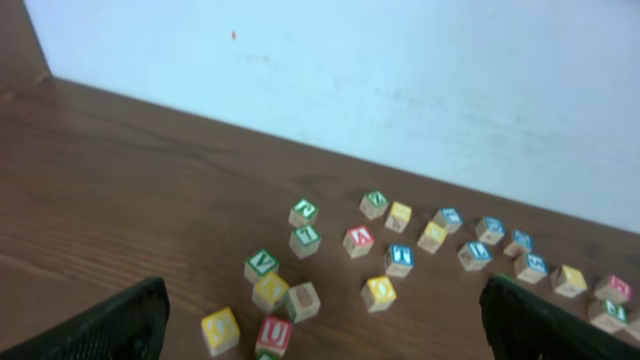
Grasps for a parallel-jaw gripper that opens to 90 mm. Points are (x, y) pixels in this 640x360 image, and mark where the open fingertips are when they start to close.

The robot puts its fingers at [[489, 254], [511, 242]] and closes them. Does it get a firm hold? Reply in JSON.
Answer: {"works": false, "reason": "slips"}

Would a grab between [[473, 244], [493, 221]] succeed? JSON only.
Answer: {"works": true}

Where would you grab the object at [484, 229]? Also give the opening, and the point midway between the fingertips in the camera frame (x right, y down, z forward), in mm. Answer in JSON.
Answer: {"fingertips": [[479, 216], [492, 253]], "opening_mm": 78, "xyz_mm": [276, 90, 545]}

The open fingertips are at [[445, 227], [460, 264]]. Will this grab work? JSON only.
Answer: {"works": false, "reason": "finger_hits_object"}

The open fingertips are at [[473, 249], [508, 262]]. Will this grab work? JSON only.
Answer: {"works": false, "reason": "finger_hits_object"}

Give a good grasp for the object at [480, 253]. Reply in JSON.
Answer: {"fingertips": [[452, 252], [488, 267]]}

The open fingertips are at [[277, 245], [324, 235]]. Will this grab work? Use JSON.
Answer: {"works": true}

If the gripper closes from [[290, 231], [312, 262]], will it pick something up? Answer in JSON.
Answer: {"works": true}

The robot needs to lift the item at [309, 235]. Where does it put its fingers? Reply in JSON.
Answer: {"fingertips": [[279, 243], [326, 252]]}

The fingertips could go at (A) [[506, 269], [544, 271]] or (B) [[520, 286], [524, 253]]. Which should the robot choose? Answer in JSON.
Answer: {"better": "A", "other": "blocked"}

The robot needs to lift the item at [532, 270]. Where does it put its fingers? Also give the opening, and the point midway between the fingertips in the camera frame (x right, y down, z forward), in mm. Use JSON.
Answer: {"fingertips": [[509, 262], [539, 286]], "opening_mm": 51, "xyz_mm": [313, 145, 500]}

